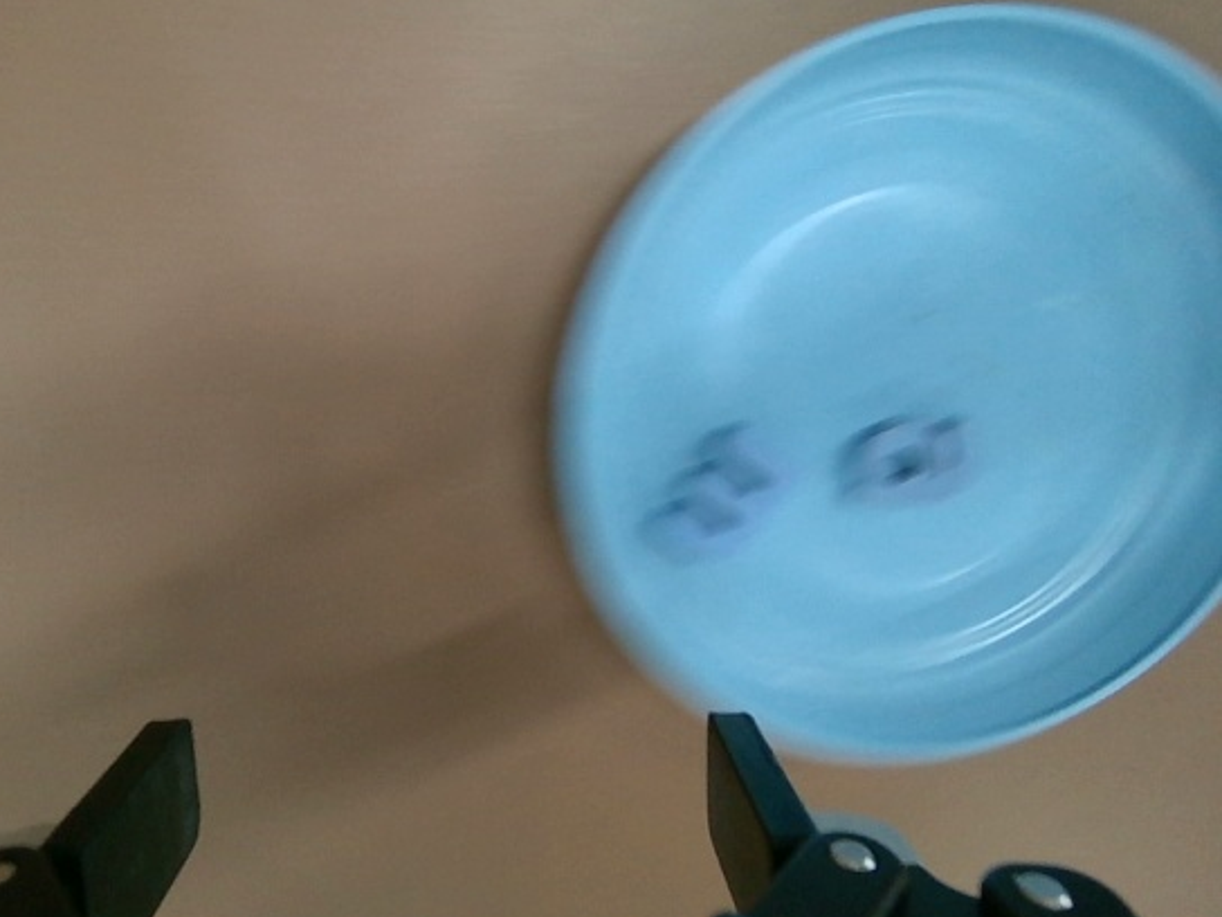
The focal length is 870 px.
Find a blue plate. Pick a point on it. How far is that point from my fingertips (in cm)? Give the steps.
Where the fingertips would meet: pixel (450, 731), depth ≈ 16.4 cm
Blue plate: pixel (890, 383), depth ≈ 24.3 cm
Ahead = object depth - fingertip depth = 24.3 - 16.4 = 7.9 cm
Right of the fingertips ≈ 11.8 cm
Down from the fingertips ≈ -6.9 cm
Distance = √(ahead² + right² + down²) = √(7.9² + 11.8² + (-6.9)²) = 15.8 cm
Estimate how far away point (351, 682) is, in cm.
25.6
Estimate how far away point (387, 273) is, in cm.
23.1
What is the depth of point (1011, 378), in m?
0.245
